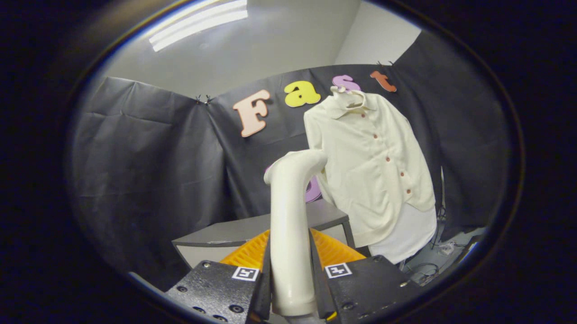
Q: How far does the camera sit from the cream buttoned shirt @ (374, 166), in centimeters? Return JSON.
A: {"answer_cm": 43.1}
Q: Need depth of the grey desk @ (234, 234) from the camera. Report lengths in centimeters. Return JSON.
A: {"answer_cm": 37.2}
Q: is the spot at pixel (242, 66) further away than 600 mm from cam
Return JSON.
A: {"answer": true}
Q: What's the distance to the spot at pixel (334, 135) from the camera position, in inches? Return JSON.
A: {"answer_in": 18.7}
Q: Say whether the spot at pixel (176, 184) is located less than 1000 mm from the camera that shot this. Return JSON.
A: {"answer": true}
